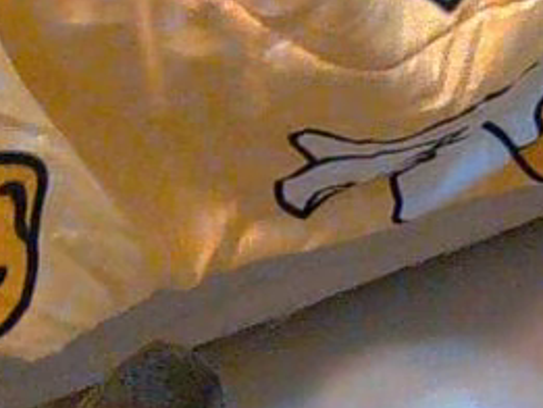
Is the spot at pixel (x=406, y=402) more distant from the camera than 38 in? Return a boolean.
false
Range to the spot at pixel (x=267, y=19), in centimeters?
34.6
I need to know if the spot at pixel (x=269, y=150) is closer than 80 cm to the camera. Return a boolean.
true
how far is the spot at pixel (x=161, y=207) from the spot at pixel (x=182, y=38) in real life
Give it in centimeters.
12.6
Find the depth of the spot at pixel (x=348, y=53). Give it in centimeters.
36.5
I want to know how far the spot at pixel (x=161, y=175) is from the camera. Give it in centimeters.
45.5
